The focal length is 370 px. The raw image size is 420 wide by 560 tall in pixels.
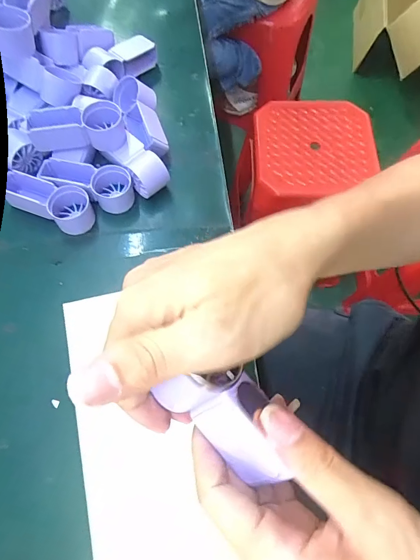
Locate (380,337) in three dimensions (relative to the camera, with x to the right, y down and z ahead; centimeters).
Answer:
(21.2, 7.1, 46.2)

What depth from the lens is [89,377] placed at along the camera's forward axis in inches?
5.75

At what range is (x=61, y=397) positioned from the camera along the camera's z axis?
32.3 cm

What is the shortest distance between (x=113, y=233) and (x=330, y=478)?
30.3 cm

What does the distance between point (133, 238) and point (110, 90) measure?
187 millimetres

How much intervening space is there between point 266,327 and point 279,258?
0.04 m

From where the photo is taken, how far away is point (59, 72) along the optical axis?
1.369 ft

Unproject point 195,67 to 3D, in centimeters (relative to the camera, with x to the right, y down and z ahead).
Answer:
(-2.0, -28.1, 49.2)

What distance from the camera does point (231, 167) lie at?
1.62 m

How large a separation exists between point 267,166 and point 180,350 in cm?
74.5

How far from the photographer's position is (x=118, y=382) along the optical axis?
0.484ft

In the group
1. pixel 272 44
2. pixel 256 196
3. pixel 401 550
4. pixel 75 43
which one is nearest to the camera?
pixel 401 550

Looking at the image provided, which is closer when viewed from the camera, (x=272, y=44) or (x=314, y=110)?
(x=314, y=110)

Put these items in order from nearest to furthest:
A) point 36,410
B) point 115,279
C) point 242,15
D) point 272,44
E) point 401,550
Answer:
point 401,550 < point 36,410 < point 115,279 < point 242,15 < point 272,44

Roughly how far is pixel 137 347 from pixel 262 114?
2.795 feet

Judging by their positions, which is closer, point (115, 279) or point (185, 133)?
point (115, 279)

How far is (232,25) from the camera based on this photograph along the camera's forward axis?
0.97m

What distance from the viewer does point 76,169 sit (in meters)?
0.40

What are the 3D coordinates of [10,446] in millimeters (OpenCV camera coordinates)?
(-166, 139, 310)

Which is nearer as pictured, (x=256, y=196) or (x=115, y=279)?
(x=115, y=279)

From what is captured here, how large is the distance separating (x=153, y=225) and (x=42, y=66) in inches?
8.13

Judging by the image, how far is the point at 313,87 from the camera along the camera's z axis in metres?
1.67

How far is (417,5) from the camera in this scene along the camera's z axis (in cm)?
129.3
